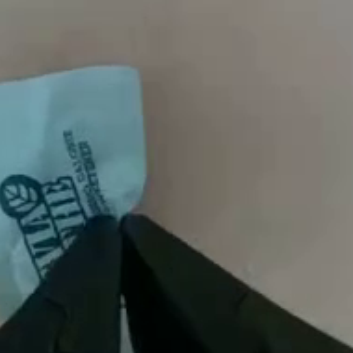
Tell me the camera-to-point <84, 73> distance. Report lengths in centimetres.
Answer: About 10.7 centimeters.
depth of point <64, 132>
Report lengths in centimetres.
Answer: About 10.8 centimeters.
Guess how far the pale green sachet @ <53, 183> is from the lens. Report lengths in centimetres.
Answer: About 10.9 centimeters.
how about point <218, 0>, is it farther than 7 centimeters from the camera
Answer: Yes.
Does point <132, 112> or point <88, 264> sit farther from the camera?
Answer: Point <132, 112>.
